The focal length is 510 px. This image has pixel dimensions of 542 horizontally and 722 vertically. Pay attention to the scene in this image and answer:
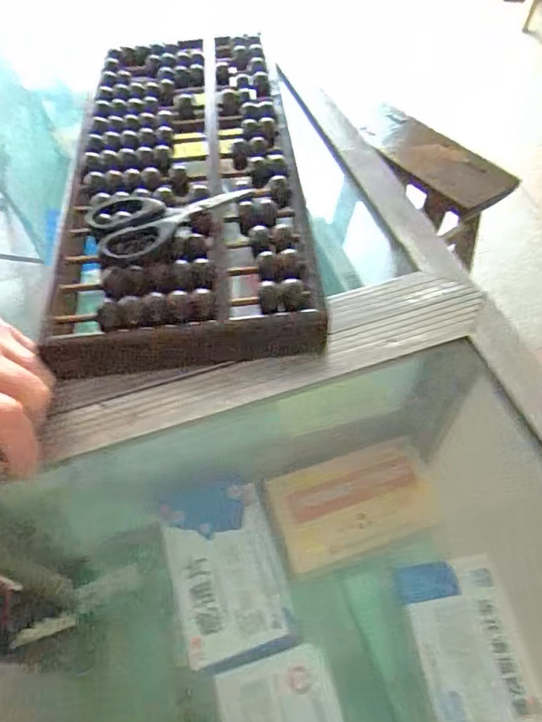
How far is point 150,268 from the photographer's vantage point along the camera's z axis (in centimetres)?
33.1

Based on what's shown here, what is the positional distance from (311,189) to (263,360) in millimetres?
354

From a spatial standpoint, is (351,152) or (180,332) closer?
(180,332)

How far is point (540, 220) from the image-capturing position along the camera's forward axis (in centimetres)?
157.3

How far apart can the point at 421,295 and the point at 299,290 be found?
0.093m

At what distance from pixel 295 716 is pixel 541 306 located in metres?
1.405

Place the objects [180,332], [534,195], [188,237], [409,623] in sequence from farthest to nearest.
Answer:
1. [534,195]
2. [409,623]
3. [188,237]
4. [180,332]

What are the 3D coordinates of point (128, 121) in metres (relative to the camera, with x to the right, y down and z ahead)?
(-0.123, -0.206, 0.436)

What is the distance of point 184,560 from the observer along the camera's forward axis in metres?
0.408

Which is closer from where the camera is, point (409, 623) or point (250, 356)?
point (250, 356)

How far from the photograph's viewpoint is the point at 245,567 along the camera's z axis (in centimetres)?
40.2

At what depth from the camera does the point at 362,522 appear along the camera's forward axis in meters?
0.446

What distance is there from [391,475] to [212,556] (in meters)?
0.177

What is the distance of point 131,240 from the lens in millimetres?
338

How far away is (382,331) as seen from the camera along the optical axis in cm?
33.8

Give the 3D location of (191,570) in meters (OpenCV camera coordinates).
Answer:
(-0.063, 0.167, 0.403)

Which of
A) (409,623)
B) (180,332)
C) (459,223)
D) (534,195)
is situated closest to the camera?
(180,332)

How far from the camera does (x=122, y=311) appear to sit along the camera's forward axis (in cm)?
31.4

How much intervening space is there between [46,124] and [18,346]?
1029 mm

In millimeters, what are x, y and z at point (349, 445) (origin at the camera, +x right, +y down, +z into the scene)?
(76, 81, 487)

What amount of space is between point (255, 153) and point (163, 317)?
17.7 cm

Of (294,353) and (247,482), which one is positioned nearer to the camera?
(294,353)

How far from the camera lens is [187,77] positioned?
1.592 ft
